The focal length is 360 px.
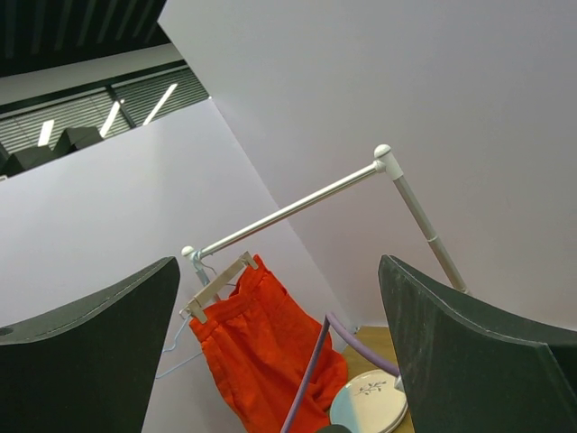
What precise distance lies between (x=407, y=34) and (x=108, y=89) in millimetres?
3100

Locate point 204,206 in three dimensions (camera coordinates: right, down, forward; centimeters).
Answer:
(-26.0, -3.7, 106.2)

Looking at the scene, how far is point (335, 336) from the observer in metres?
1.247

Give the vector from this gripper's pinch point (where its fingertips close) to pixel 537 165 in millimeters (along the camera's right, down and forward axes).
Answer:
(473, -120, 513)

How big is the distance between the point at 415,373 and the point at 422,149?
2.497ft

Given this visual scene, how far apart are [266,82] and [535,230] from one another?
75.0 cm

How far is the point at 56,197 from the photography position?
2.747ft

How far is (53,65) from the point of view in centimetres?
283.5

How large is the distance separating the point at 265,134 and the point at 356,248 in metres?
0.449

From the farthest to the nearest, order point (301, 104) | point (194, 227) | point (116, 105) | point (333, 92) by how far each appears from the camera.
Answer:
point (116, 105)
point (194, 227)
point (301, 104)
point (333, 92)

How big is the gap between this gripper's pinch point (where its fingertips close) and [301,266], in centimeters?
108.0

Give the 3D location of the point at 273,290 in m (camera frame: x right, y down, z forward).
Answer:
(-0.046, 0.193, 0.944)

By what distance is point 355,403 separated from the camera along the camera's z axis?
2.952 feet

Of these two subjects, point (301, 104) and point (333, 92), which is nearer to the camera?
point (333, 92)

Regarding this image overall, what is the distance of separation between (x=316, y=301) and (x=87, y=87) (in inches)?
113.57

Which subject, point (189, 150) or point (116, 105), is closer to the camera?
point (189, 150)

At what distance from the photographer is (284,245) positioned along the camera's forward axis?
1192 mm

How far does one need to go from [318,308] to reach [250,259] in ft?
1.283

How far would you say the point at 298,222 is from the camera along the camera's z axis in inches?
47.42

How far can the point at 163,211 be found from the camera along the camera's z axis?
98.4 cm

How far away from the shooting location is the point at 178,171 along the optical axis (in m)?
1.040

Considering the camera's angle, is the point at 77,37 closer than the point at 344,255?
No

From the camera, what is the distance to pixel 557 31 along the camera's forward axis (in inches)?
21.74

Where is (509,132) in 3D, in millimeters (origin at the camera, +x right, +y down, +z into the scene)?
(415, -164, 664)

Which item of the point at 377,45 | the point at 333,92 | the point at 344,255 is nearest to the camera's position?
the point at 377,45

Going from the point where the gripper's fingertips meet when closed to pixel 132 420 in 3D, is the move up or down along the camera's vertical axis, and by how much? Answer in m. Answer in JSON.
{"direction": "down", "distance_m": 0.042}

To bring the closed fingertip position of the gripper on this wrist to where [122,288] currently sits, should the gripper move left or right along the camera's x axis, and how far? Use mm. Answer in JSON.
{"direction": "left", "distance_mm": 46}
